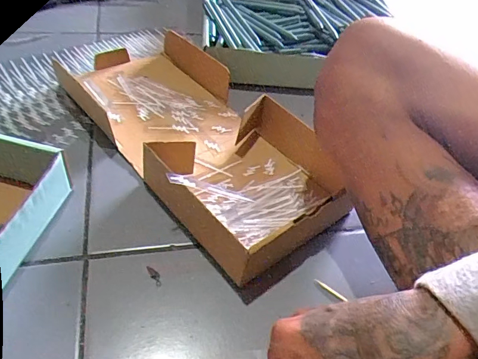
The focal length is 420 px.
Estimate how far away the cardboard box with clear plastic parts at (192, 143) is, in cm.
46.4
